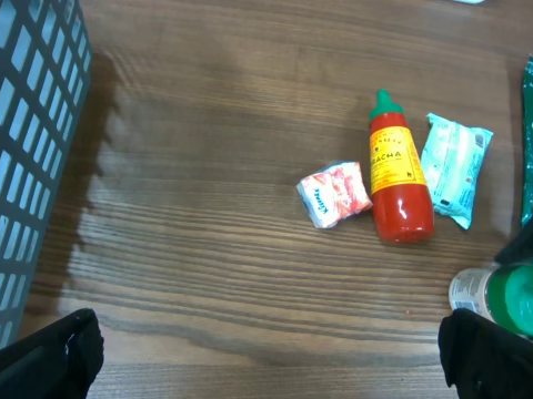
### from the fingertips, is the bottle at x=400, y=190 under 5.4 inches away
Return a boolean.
False

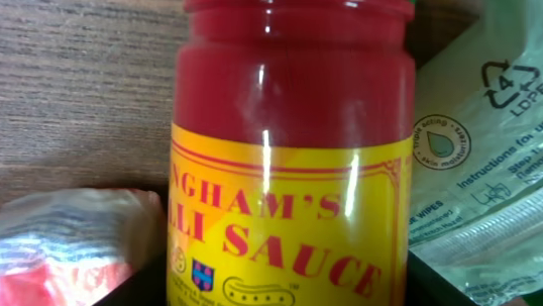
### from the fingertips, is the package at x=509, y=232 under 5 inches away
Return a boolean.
True

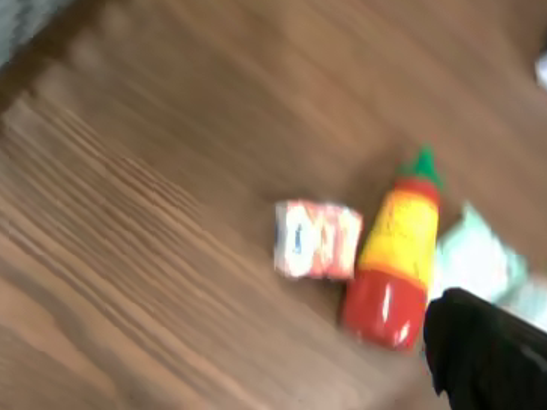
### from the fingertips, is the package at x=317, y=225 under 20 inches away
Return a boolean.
True

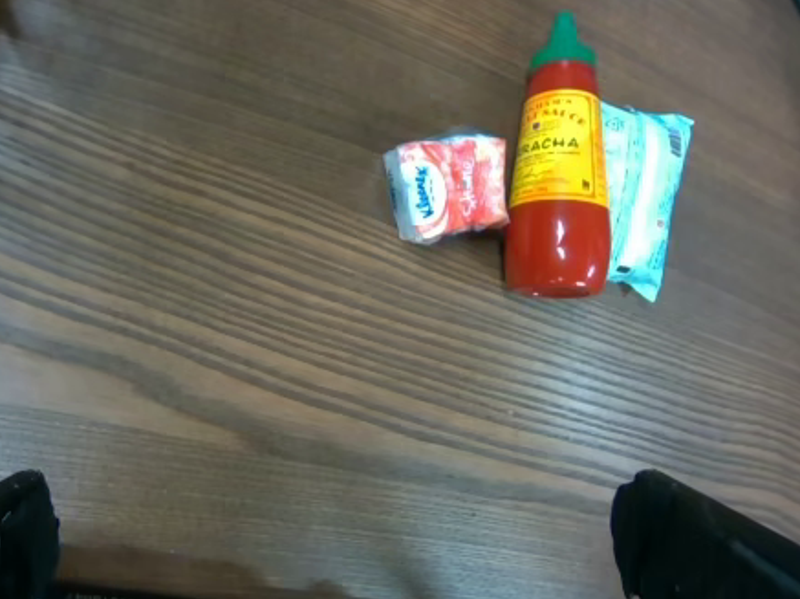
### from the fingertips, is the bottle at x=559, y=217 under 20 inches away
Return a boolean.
True

